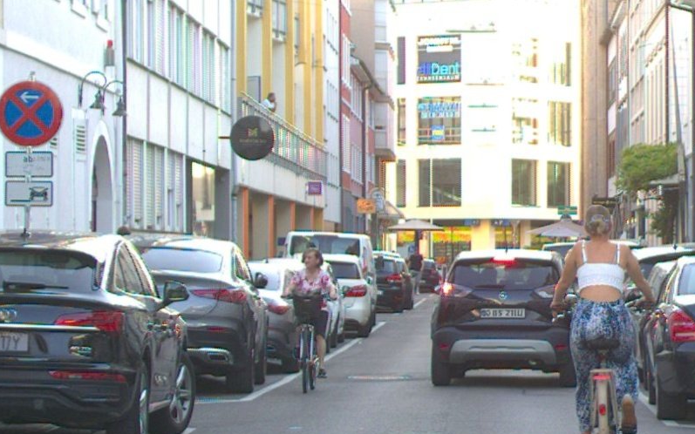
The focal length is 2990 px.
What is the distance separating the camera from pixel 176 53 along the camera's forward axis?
5478cm

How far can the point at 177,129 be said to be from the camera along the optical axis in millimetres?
53629

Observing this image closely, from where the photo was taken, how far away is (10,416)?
2115 centimetres

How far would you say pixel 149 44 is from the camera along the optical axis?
49234mm

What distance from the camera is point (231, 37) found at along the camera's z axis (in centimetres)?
6545

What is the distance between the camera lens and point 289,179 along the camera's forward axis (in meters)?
79.7

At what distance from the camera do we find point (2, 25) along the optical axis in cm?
3567

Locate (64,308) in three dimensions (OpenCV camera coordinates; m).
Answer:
(-1.99, 0.64, 21.23)

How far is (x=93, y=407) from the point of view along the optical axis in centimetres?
2114

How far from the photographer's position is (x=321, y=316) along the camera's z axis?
32.7m
